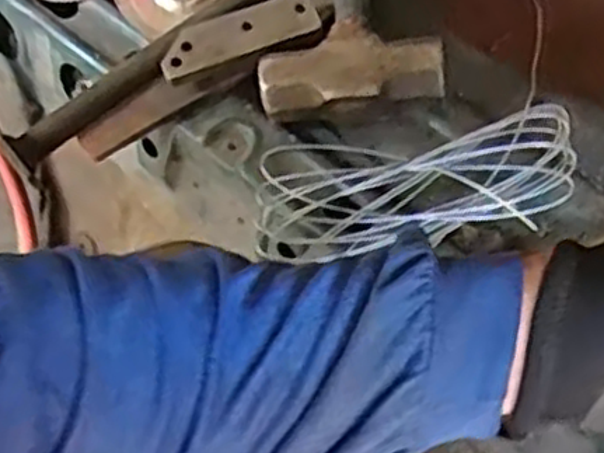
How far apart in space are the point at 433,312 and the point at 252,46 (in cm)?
37.6

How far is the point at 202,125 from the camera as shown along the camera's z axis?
0.674 m

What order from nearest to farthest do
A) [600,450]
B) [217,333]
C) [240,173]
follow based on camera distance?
[217,333]
[600,450]
[240,173]

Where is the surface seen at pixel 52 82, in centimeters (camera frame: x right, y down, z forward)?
(-20.6, -12.1, 79.0)

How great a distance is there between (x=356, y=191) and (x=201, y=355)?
0.311m

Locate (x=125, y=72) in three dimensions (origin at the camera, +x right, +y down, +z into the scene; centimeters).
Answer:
(-12.5, -11.0, 66.9)

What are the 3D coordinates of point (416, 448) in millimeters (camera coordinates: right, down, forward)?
(44, 83, 351)

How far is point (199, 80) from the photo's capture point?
2.181 feet

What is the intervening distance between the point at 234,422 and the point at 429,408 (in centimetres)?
6.9

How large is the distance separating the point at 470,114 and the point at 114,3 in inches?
11.38

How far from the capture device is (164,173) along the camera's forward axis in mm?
716

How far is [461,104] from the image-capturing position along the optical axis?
2.175ft

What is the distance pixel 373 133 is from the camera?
0.661 metres

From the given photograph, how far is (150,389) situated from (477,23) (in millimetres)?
660

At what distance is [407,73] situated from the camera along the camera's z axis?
0.611 metres

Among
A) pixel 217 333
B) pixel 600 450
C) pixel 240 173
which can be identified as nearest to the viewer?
pixel 217 333

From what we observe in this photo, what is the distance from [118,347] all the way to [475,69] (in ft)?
1.372

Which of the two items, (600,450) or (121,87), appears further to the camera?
(121,87)

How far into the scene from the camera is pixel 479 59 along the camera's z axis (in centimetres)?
66.1

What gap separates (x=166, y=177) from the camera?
718 millimetres

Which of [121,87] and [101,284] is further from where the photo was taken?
[121,87]

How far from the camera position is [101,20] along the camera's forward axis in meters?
0.735
